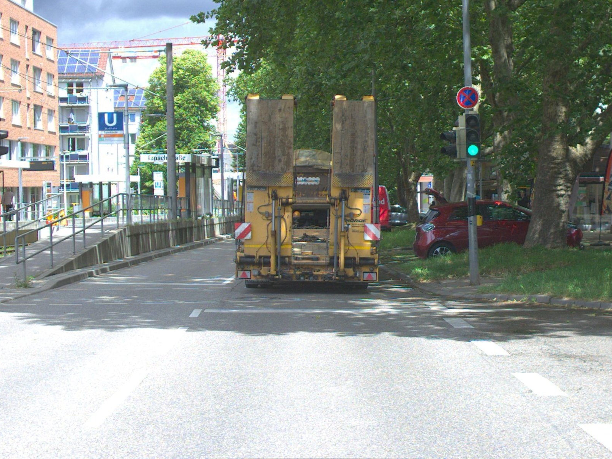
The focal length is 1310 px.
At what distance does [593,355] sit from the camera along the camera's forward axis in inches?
532

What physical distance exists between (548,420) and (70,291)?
1548 cm

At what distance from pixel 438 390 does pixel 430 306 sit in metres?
9.31

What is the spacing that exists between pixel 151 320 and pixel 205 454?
9.64 metres

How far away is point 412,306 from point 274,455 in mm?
12334

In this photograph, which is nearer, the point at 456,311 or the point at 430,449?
the point at 430,449

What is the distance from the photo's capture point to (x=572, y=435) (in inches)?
346

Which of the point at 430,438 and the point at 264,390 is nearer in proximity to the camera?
the point at 430,438

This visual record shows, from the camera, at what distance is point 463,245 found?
30959mm

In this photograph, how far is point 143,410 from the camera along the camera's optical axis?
32.6ft

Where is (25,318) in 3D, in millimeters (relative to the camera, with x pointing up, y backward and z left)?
(-1191, -17780, 3793)

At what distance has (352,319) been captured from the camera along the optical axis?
58.9 feet

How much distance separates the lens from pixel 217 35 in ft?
93.3

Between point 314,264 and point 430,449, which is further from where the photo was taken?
point 314,264

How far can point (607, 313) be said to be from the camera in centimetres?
1870

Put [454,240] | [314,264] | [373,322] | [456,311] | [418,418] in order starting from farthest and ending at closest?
[454,240], [314,264], [456,311], [373,322], [418,418]

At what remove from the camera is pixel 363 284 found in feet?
75.8

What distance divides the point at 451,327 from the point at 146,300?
6618mm

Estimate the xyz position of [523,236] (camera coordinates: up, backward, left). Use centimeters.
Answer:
(-17, -3069, -508)

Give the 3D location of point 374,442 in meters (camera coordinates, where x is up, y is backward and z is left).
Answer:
(-1.39, -8.58, -0.45)

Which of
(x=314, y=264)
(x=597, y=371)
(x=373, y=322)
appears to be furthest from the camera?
(x=314, y=264)

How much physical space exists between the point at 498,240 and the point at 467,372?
18843 mm

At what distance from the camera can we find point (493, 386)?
11261 millimetres
